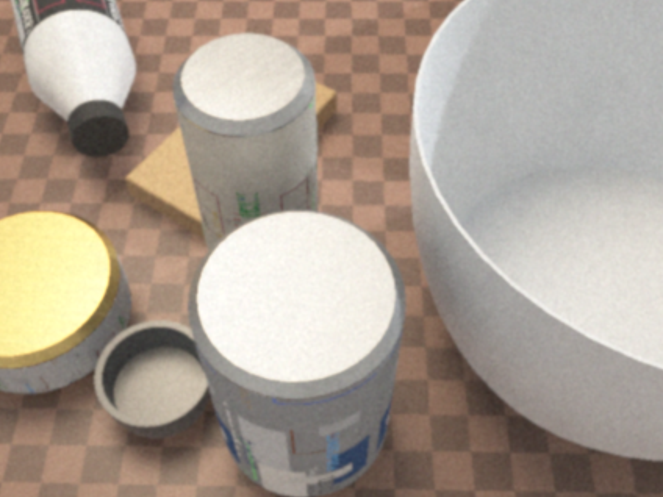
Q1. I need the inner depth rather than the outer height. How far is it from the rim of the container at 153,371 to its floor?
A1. Roughly 1.7 centimetres.

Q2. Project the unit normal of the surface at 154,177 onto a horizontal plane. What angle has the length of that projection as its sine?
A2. Roughly 0 deg.

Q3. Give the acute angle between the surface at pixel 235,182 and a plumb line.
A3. Roughly 0 deg.

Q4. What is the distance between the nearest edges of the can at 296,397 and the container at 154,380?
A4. Roughly 0.5 centimetres.

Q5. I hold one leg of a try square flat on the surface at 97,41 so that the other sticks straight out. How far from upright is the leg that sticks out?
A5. Roughly 38 deg.

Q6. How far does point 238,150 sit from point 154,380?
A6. Roughly 13.1 centimetres.

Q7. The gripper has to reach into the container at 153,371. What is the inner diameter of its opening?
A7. Roughly 4.5 centimetres.

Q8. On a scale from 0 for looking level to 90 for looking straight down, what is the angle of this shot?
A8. Roughly 56 deg.

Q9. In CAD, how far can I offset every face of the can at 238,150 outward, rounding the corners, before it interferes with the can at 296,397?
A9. Roughly 1.7 centimetres.

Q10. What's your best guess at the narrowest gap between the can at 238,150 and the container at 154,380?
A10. Roughly 2.8 centimetres.

